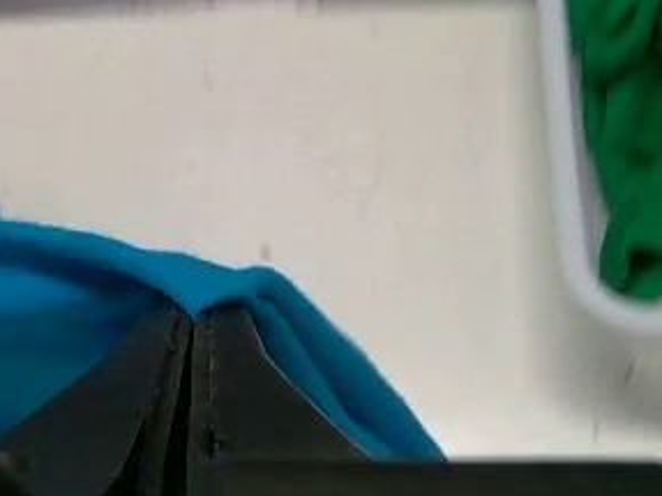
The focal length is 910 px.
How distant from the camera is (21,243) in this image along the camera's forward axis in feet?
0.512

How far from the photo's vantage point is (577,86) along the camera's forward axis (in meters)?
0.597

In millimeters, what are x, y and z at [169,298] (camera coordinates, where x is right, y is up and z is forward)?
(-23, -7, 130)

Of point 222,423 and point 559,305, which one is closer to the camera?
point 222,423

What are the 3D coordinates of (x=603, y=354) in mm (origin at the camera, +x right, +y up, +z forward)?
(159, -62, 556)

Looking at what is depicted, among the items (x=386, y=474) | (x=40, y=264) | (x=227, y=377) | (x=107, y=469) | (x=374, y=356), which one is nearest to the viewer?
(x=386, y=474)

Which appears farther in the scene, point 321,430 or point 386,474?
point 321,430

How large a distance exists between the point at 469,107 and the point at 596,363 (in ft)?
0.661

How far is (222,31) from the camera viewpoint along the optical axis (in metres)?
0.705

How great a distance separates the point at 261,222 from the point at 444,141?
13.9cm

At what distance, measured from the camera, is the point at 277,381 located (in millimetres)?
99

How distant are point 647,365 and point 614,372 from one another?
0.74 inches

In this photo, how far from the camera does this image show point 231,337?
11.2 centimetres

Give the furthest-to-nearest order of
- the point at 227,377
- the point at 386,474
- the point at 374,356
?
the point at 374,356 → the point at 227,377 → the point at 386,474

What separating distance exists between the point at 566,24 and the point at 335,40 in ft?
0.586

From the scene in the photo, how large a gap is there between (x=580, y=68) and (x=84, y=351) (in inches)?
19.72

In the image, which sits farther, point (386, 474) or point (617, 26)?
point (617, 26)

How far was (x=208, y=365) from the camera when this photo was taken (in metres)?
0.102

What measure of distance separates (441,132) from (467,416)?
203mm

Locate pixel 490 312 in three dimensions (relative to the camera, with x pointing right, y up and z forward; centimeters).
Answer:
(9.7, -3.9, 57.4)

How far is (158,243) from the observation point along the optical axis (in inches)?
24.30

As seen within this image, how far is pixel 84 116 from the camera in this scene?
0.676m

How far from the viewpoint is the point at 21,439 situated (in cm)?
8.0
